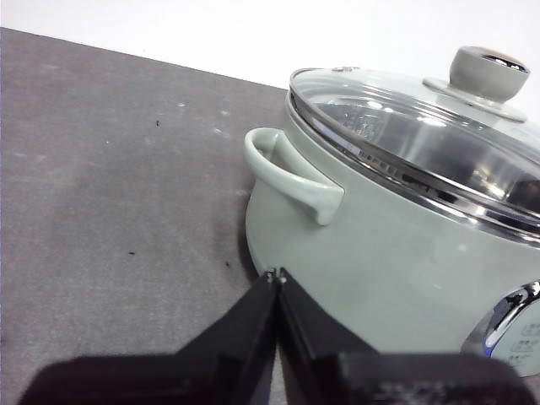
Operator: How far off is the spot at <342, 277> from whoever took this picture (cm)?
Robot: 22.4 centimetres
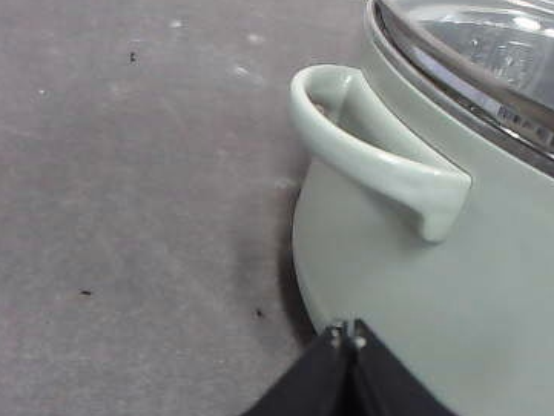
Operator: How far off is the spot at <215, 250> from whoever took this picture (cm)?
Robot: 34.3 centimetres
